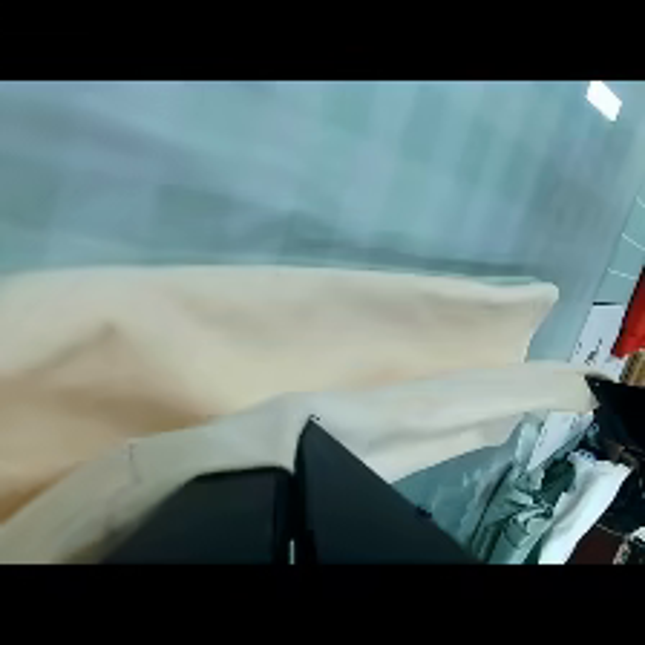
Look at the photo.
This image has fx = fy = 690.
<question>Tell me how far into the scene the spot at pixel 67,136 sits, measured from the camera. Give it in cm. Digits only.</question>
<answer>19.9</answer>
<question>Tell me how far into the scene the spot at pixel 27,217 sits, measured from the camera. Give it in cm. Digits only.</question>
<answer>19.9</answer>
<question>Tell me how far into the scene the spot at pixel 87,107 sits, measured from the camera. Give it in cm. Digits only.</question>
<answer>20.1</answer>
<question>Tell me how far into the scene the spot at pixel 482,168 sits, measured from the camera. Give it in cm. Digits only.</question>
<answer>43.4</answer>
